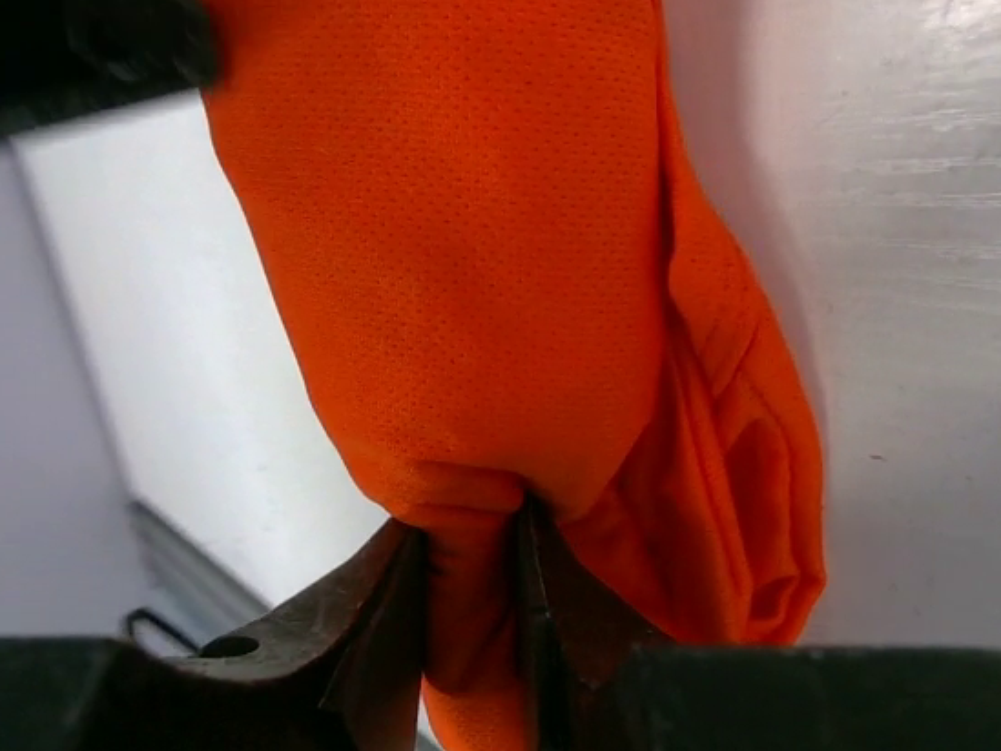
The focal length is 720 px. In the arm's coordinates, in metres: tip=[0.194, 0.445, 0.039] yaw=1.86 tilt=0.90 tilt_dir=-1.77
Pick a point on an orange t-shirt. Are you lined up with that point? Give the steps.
Orange t-shirt: pixel (469, 268)
Spot straight below the gripper: (564, 470)
Offset right in the image ≈ 0.017 m, after correcting for the viewing angle (in raw pixels, the point is left of the landing spot)
Offset up in the image ≈ 0.058 m
Image right, in the arm's axes = (cos(yaw), sin(yaw)) = (cos(1.86), sin(1.86)) = (-0.285, 0.958)
Image up, in the arm's axes = (-sin(yaw), cos(yaw)) = (-0.958, -0.285)
Move = offset right · image right + offset up · image up = 0.017 · (-0.285, 0.958) + 0.058 · (-0.958, -0.285) = (-0.060, 0.000) m
Goal = tip + move = (0.194, 0.445) + (-0.060, 0.000) = (0.134, 0.445) m
Distance to move = √((-0.060)² + 0.000²) = 0.060 m
Lined up (within 0.02 m)? 0.060 ≥ 0.02, so no
